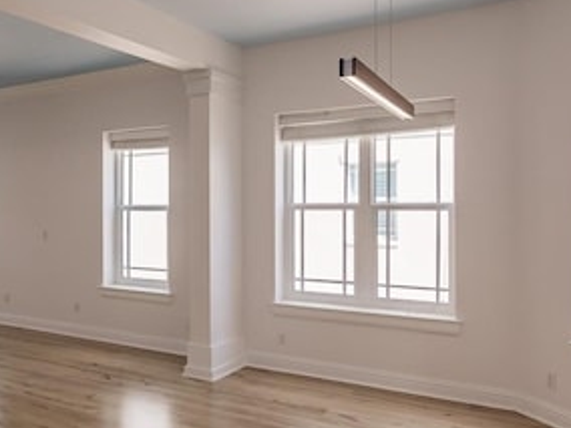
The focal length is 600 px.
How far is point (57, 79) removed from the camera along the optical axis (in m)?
6.14

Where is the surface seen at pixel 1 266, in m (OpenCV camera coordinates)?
(-3.39, 0.63, 6.64)

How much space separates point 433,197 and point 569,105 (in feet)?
3.69

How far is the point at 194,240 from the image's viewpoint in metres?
5.00

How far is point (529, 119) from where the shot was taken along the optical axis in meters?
4.53

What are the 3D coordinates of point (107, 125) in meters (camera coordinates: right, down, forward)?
(-1.85, -0.92, 5.99)

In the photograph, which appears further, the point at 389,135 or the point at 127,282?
the point at 127,282

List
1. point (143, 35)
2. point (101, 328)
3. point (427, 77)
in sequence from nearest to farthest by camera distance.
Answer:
point (143, 35) → point (427, 77) → point (101, 328)

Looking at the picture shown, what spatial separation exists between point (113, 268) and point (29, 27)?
109 inches

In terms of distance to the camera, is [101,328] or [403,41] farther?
[101,328]

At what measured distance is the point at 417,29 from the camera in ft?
15.8

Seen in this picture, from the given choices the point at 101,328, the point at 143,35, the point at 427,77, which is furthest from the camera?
the point at 101,328

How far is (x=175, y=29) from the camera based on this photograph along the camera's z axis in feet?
14.4

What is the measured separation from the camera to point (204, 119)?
4944mm

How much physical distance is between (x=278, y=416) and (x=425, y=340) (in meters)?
1.34

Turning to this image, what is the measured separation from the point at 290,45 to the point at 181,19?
1.10m

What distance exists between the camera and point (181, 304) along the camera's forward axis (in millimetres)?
5728

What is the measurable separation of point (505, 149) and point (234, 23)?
2.13 meters

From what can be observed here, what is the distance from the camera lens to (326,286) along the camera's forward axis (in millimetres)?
5323

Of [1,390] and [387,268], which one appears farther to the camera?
[387,268]

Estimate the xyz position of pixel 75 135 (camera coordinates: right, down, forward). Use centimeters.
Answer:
(-227, -85, 617)

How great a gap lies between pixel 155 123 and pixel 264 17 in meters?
1.77

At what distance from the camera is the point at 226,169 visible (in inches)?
203
